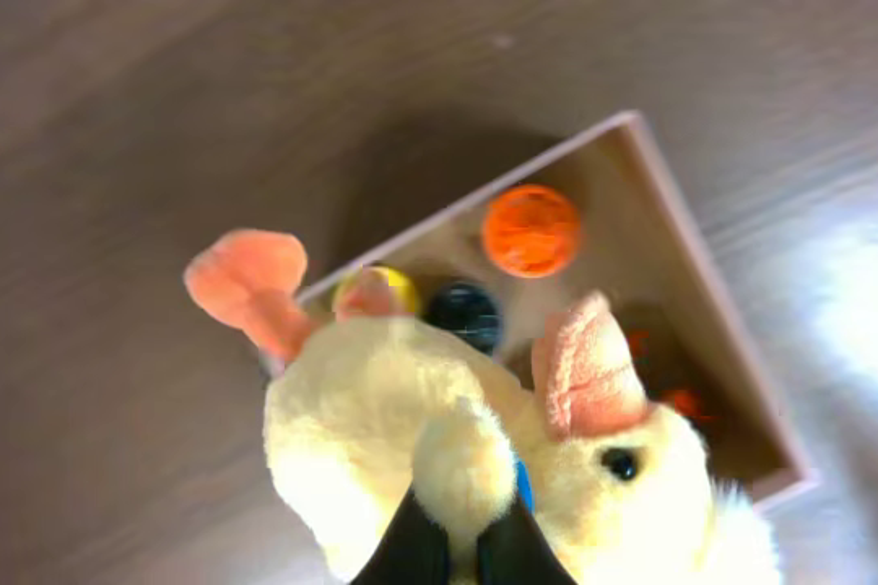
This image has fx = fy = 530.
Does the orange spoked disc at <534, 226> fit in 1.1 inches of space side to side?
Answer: No.
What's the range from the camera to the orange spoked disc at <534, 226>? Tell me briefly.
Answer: Roughly 11.7 inches from the viewpoint.
